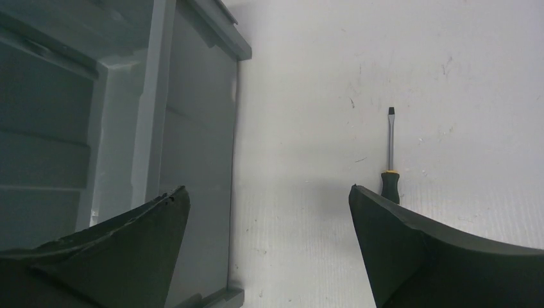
### Give me the difference in range between the spot at x=68, y=65 and the screwdriver at x=389, y=151, the first being farther. [centimetres]
12.1 cm

### Tell me the distance between the camera and the spot at x=270, y=258. [centimetres]
32.8 cm

### Estimate the camera's range to the spot at x=73, y=140. [centimetres]
42.2 cm

### Depth to the spot at x=287, y=149, please. [centimetres]
34.2 cm

### Can you tell how far the spot at x=240, y=101 is from the camera in centimetres?
37.5 cm

### Quick one: depth of the spot at x=8, y=192 in centimetres?
34.4 cm

### Say the depth of the spot at x=213, y=209. [centimetres]
30.9 cm

